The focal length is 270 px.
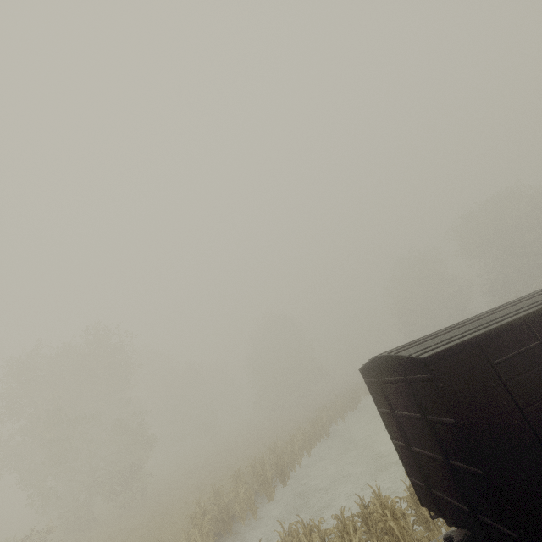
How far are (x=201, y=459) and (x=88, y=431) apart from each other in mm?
13684

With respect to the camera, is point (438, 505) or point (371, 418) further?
point (371, 418)

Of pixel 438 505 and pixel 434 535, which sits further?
pixel 434 535

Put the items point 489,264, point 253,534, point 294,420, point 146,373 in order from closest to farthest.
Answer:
point 253,534
point 294,420
point 489,264
point 146,373

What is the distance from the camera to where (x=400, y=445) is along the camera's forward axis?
7363 mm

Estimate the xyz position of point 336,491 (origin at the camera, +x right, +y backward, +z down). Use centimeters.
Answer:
(348, -1438, 1170)

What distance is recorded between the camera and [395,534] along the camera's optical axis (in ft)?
23.6

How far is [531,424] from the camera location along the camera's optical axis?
199 inches

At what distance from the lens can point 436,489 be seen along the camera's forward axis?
6402 mm

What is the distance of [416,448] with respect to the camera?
6.70m

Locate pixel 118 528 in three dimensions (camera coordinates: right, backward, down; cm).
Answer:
(-1104, -1969, 1873)

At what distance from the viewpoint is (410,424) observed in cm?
667

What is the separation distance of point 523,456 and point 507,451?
0.29m

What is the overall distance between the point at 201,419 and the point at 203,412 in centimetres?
413

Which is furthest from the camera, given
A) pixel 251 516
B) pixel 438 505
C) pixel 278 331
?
pixel 278 331

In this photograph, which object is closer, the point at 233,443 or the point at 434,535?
the point at 434,535

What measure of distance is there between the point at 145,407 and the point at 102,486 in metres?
12.4

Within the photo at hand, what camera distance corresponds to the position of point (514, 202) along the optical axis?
34.2 metres
